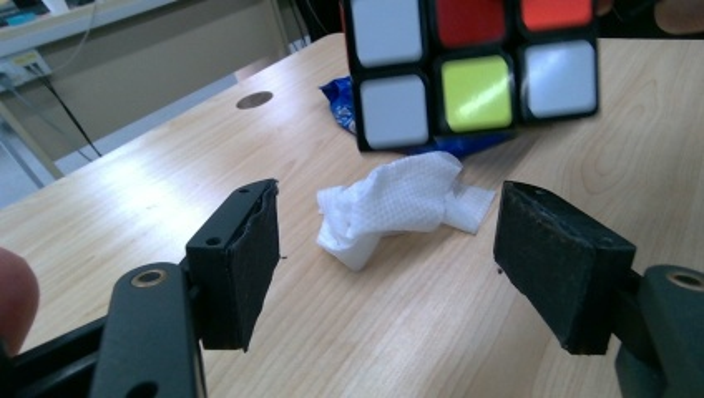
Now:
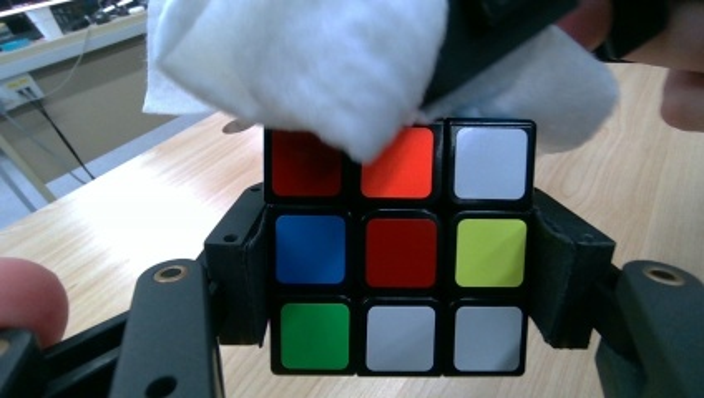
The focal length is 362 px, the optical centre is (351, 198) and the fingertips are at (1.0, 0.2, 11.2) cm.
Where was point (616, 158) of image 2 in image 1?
[654, 136]
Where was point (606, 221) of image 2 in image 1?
[647, 199]
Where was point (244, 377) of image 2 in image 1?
[279, 339]
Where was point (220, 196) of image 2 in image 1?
[236, 170]
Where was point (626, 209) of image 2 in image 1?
[668, 188]
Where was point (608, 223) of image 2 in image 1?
[649, 201]
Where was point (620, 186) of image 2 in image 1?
[659, 165]
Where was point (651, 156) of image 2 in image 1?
[692, 134]
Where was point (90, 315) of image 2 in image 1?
[109, 288]
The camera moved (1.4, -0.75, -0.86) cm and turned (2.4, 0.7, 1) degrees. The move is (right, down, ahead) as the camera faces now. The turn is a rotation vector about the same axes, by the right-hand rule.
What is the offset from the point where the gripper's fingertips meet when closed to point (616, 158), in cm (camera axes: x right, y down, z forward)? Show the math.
Match in image 1: (654, 136)
Lens distortion: small
Corrected for the turn = (654, 136) rotated by (-2.4, -0.7, -1) degrees = (644, 147)
Parallax in x = 644 - 616 = 28 px
Pixels from centre = 644 - 351 = 293 px
Depth = (focal length × move right - pixels from centre × move ahead) / parallax = (362 × 1.4 - 293 × (-0.86)) / 28 = (506.8 - (-251.98)) / 28 = 758.78 / 28 = 27.1 cm
Right of the camera ≈ 20.1 cm
Down from the camera ≈ -3.1 cm
From the fingertips = (right, down, depth) - fingertips = (20.1, -3.1, 27.1) - (1.0, 0.2, 11.2) = (19.1, -3.3, 15.9) cm
Between the fingers? no
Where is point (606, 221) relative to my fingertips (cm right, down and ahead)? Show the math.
Match in image 1: (647, 199)
Lens distortion: small
Corrected for the turn = (647, 199) rotated by (-2.4, -0.7, -1) degrees = (640, 209)
Parallax in x = 640 - 606 = 34 px
Pixels from centre = 640 - 351 = 289 px
Depth = (focal length × move right - pixels from centre × move ahead) / parallax = (362 × 1.4 - 289 × (-0.86)) / 34 = (506.8 - (-248.54)) / 34 = 755.34 / 34 = 22.2 cm
Right of the camera ≈ 15.9 cm
Down from the camera ≈ 1.4 cm
From the fingertips = (right, down, depth) - fingertips = (15.9, 1.4, 22.2) - (1.0, 0.2, 11.2) = (14.9, 1.2, 11.0) cm
Between the fingers? no
